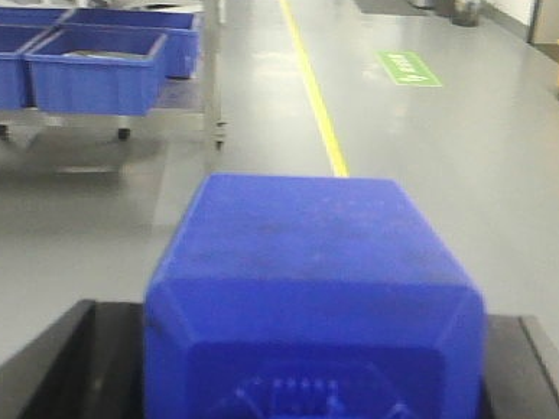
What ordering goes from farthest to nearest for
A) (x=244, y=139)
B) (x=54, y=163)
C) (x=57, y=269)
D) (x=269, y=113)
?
1. (x=269, y=113)
2. (x=244, y=139)
3. (x=54, y=163)
4. (x=57, y=269)

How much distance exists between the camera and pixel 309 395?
0.267ft

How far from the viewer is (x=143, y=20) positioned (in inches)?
100.97

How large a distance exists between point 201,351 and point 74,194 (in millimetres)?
2483

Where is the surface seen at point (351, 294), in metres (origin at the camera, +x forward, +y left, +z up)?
(0.087, -0.009, -0.010)

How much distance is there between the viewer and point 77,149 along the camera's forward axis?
280.9 cm

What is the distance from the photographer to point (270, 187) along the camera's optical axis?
13.4cm

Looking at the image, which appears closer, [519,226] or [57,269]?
[57,269]

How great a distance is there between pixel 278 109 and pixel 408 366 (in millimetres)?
3304

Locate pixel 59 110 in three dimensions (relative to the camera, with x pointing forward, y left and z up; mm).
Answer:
(2081, 636, 287)

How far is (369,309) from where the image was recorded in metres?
0.085

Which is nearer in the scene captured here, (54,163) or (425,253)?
(425,253)

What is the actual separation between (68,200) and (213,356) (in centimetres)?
245.1

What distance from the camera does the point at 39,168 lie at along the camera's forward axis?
2640 millimetres

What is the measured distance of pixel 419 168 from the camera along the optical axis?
2.806 metres

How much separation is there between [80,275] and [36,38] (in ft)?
2.633

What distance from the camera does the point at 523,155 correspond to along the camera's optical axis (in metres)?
2.987

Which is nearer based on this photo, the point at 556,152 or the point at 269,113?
the point at 556,152

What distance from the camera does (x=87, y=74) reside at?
2.034 meters

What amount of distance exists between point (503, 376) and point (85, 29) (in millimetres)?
2503

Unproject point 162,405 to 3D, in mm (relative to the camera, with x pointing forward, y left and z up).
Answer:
(87, 14, -24)

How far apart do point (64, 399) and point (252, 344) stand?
1.03 inches

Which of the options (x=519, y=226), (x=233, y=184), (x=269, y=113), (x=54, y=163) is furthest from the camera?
(x=269, y=113)
